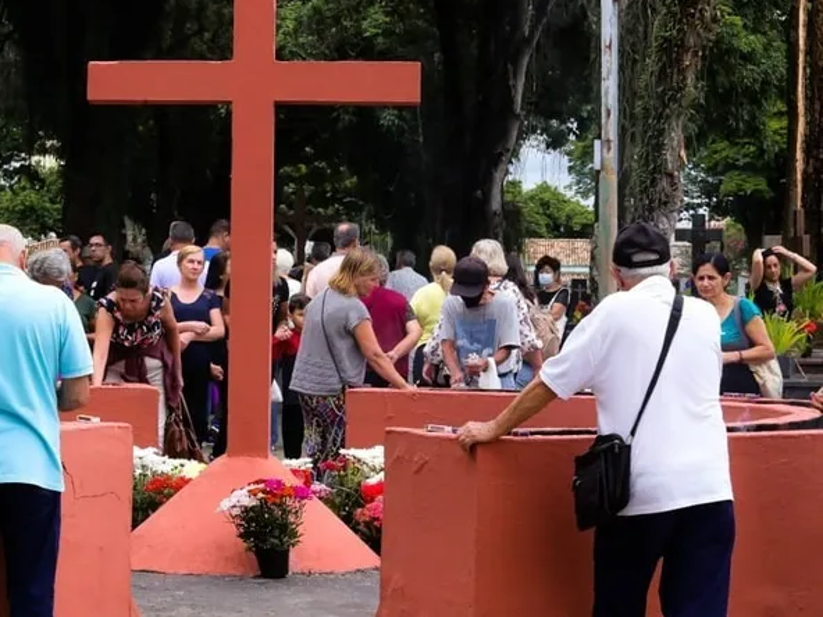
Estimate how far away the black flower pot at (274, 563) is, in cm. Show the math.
Endpoints: (253, 552), (290, 552)
Real size ≈ 18.3 cm
Apparent size = 290 - 253 = 37 px
Focal length ≈ 1840 px
Depth = focal length * real size / apparent size = 1840 * 18.3 / 37 = 910.1 cm
